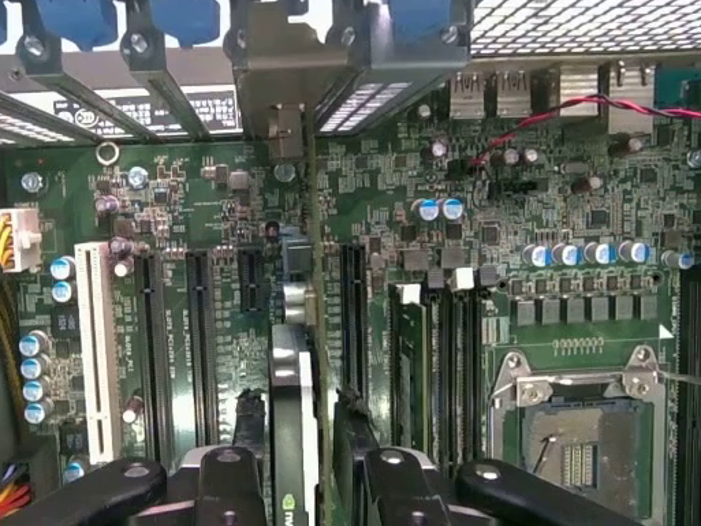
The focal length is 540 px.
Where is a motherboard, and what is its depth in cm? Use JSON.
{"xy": [496, 287], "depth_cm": 22.1}
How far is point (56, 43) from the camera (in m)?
0.103
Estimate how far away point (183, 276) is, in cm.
21.7
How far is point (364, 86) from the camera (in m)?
0.124
